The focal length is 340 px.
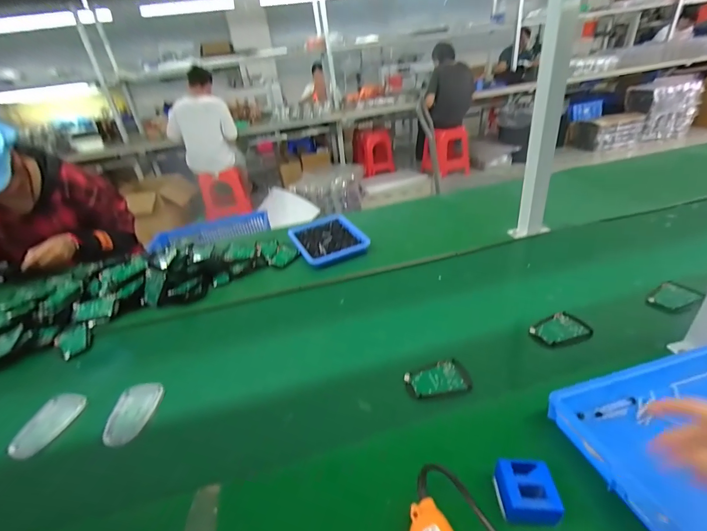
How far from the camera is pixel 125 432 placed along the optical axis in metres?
0.533

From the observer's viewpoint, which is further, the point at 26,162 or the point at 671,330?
the point at 26,162

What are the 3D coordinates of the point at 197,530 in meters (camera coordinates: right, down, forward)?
(-0.180, 0.305, 0.397)

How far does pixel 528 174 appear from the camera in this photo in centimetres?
82.3

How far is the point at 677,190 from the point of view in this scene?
0.892 meters

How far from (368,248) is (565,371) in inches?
20.24

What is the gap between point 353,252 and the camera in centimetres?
88.9

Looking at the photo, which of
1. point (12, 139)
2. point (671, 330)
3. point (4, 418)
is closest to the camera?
point (671, 330)

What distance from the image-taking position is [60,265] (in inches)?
39.86

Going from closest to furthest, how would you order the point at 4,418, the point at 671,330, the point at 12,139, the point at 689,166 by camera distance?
the point at 671,330, the point at 4,418, the point at 689,166, the point at 12,139

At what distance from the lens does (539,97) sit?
0.733m

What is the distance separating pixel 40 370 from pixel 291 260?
1.948 feet

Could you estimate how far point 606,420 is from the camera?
1.461ft

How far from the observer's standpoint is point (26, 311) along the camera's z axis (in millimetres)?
778

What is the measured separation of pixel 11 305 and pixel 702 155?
1684 mm

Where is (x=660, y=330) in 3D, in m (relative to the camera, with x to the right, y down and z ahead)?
(0.517, 0.108, 0.578)

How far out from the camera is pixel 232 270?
872 millimetres

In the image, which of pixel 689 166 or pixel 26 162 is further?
pixel 26 162

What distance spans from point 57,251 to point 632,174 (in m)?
1.648

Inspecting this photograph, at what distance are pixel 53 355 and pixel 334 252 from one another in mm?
660

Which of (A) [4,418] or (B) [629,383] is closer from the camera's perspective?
(B) [629,383]

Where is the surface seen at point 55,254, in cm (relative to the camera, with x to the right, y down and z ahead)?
(-85.8, -3.1, 97.1)

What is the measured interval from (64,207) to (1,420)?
2.099 ft
